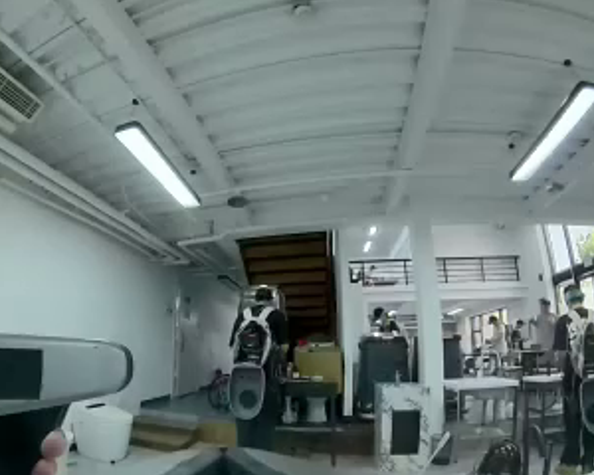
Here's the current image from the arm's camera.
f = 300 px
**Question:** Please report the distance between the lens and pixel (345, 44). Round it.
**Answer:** That's 175 centimetres.

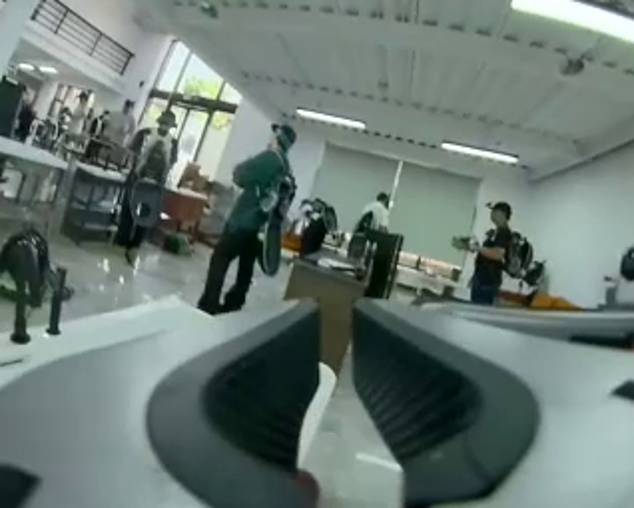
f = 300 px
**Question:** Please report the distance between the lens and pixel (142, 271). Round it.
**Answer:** That's 278 centimetres.

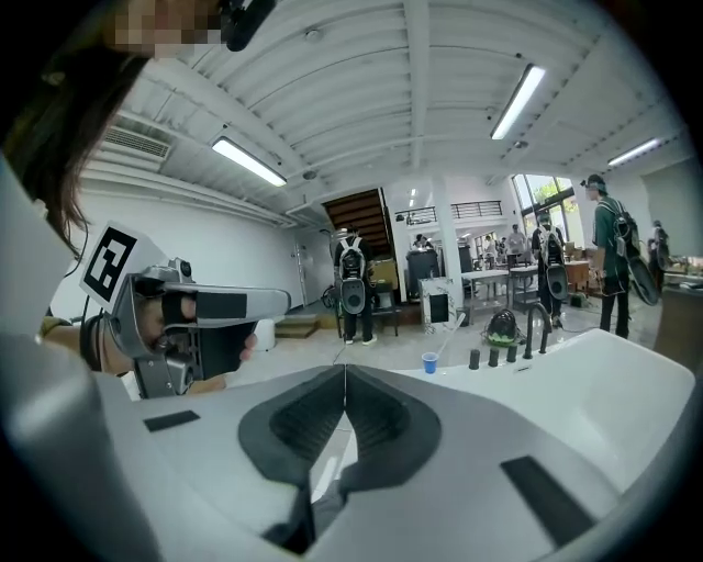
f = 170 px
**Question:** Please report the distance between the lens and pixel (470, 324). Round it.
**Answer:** That's 221 centimetres.

